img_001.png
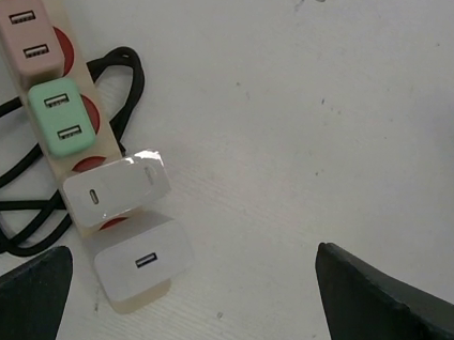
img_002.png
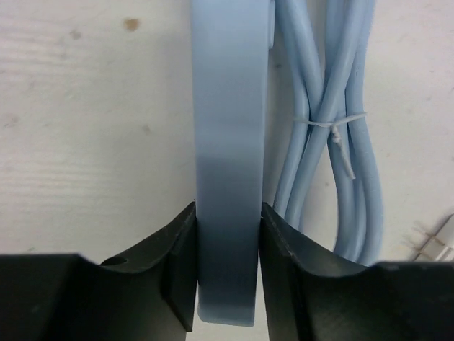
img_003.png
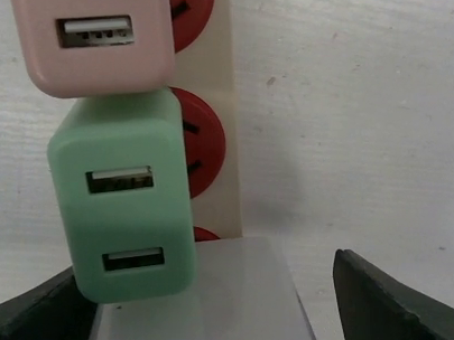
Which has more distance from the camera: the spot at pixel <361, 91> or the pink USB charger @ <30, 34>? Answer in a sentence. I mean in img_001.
Of the pink USB charger @ <30, 34> and the spot at pixel <361, 91>, the more remote from the camera is the spot at pixel <361, 91>.
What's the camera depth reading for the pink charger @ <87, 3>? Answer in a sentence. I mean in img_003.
The pink charger @ <87, 3> sits 3in from the camera.
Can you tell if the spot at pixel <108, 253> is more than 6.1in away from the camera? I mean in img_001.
yes
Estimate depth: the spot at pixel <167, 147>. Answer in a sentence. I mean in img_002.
Along the camera's viewing axis, the spot at pixel <167, 147> is 6in out.
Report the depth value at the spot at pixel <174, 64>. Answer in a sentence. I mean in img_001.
The distance from the camera to the spot at pixel <174, 64> comes out to 13in.
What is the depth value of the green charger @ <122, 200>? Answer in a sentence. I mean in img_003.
The green charger @ <122, 200> lies at roughly 3in from the camera.
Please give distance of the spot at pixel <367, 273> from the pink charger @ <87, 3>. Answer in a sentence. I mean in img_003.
Measured in 3D, the distance from the spot at pixel <367, 273> to the pink charger @ <87, 3> is 4in.
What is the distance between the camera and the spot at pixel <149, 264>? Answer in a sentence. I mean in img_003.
The depth of the spot at pixel <149, 264> is 4in.
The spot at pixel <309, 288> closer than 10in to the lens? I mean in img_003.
yes
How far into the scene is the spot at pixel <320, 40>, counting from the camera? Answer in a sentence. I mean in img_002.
The spot at pixel <320, 40> lies at roughly 6in from the camera.
